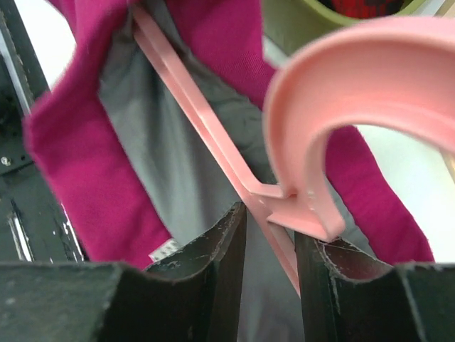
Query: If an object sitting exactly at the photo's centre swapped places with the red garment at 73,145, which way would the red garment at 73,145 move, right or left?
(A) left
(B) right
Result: (B)
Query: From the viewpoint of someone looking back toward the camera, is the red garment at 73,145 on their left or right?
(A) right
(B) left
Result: (A)
